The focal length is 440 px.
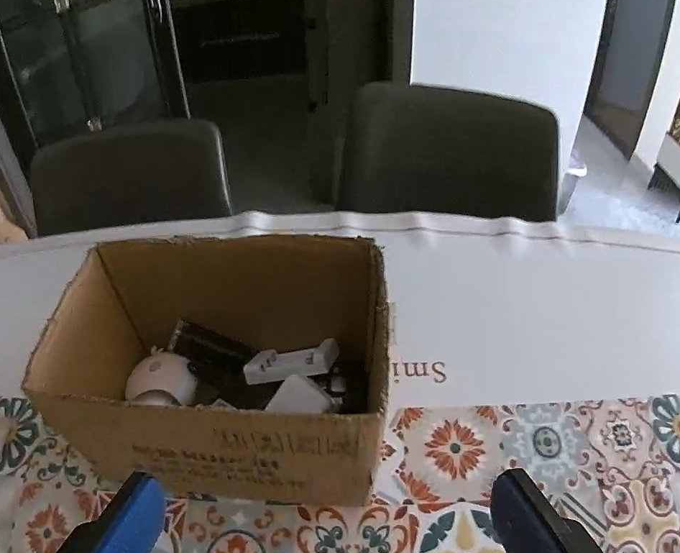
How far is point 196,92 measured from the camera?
9.819 feet

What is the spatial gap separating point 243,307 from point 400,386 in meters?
0.162

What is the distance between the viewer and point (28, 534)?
0.916ft

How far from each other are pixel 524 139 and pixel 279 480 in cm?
67.1

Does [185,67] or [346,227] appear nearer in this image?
[346,227]

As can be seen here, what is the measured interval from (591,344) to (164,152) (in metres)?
0.620

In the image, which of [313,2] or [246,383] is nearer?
[246,383]

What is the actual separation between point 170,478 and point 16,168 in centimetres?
174.7

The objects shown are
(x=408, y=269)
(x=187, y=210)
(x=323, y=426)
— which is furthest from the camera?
(x=187, y=210)

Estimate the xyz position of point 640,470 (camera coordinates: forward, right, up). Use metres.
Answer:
(0.326, 0.295, -0.172)

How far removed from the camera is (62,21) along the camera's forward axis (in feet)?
3.634

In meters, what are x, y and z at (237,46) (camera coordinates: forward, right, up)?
(2.836, -0.704, 1.688)

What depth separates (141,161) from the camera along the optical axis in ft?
2.002

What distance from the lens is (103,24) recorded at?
3.772ft

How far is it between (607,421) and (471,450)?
0.509ft

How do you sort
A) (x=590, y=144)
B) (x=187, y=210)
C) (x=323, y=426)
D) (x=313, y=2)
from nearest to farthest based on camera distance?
(x=323, y=426)
(x=187, y=210)
(x=313, y=2)
(x=590, y=144)

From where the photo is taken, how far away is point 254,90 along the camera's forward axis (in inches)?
115.73

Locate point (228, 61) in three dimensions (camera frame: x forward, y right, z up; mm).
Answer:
(2909, -779, 1602)

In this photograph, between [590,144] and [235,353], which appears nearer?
[235,353]

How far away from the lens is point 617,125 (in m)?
2.864

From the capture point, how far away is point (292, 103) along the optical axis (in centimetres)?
270.2

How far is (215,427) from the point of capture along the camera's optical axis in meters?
0.225

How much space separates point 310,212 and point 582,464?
1558mm
